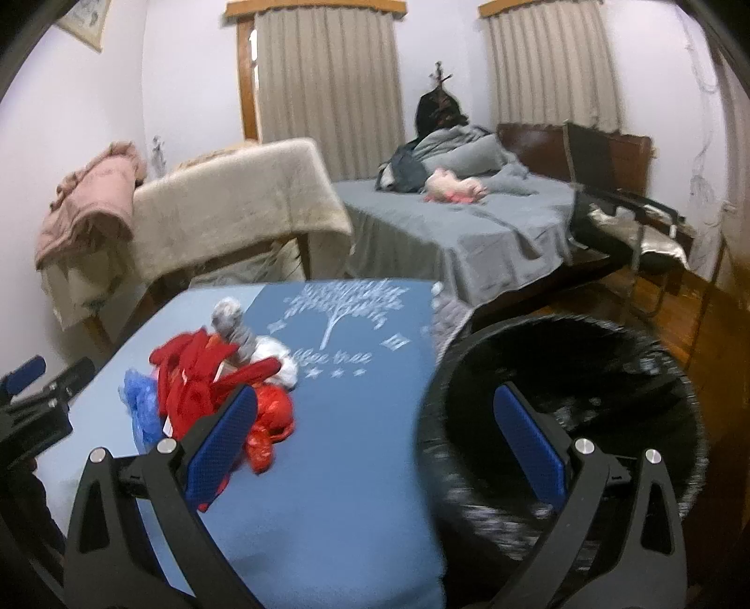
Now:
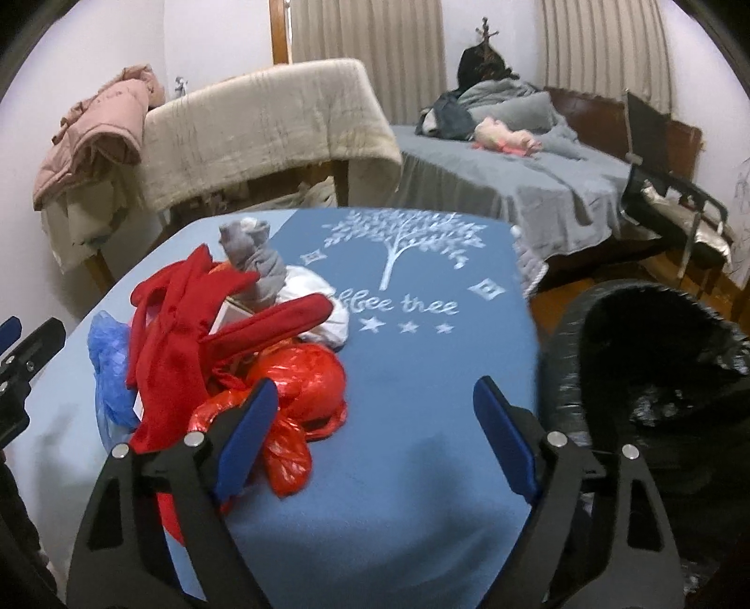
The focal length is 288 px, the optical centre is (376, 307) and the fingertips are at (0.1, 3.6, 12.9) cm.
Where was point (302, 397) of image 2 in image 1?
[266, 414]
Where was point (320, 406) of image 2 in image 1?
[277, 420]
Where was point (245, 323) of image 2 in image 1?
[233, 374]
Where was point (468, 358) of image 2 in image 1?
[373, 391]
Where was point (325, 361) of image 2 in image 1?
[280, 394]
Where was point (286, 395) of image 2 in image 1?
[258, 413]
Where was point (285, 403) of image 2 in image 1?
[258, 417]
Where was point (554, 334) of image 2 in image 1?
[438, 370]
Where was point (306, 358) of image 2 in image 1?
[269, 392]
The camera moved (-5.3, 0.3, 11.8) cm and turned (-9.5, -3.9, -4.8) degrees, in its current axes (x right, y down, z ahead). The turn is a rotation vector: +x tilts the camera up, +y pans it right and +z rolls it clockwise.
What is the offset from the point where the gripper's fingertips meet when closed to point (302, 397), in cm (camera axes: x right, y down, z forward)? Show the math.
In image 1: (266, 414)
Lens distortion: too large to triangulate
Depth by eye ≈ 14.0 cm
Right of the camera ≈ -3.8 cm
Down from the camera ≈ 4.7 cm
From the fingertips = (right, down, depth) - fingertips = (-3.8, 4.7, 14.0) - (0.1, 3.6, 12.9) = (-3.9, 1.1, 1.1) cm
Is that point where the fingertips would close? maybe
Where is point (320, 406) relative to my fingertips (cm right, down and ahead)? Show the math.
In image 1: (277, 420)
Lens distortion: too large to triangulate
Depth by eye ≈ 14.5 cm
Right of the camera ≈ -3.0 cm
Down from the camera ≈ 5.3 cm
From the fingertips = (right, down, depth) - fingertips = (-3.0, 5.3, 14.5) - (0.1, 3.6, 12.9) = (-3.1, 1.7, 1.6) cm
Is that point where the fingertips would close? no
